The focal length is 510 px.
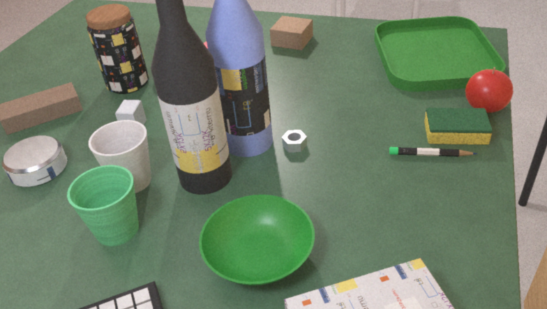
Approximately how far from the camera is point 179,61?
0.586 metres

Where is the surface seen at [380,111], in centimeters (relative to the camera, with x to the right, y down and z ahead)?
(17.3, -7.0, 83.0)

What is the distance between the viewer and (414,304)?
19.82 inches

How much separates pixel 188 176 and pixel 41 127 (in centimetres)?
33.1

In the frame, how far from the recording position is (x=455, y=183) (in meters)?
0.693

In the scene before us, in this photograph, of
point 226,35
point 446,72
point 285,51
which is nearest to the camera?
point 226,35

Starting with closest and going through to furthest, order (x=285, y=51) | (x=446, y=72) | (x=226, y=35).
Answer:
(x=226, y=35), (x=446, y=72), (x=285, y=51)

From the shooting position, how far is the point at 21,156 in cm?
74.9

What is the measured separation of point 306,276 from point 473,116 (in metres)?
0.362

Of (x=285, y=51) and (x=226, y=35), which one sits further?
(x=285, y=51)

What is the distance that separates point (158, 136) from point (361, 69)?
382 millimetres

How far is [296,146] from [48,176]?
0.364 metres

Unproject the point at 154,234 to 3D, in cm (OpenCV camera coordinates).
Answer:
(-15.3, 10.2, 66.2)

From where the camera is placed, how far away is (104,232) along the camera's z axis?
0.628 meters

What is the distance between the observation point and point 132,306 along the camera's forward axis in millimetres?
563

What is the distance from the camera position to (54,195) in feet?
2.400

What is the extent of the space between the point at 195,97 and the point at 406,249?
31.0cm

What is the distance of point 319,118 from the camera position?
0.826 meters

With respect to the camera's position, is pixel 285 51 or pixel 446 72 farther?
pixel 285 51

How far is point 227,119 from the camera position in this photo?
73.1 centimetres

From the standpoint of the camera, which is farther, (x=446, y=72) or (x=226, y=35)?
(x=446, y=72)

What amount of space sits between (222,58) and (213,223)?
0.691 ft

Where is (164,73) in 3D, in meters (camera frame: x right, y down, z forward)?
(-0.126, -0.093, 0.593)
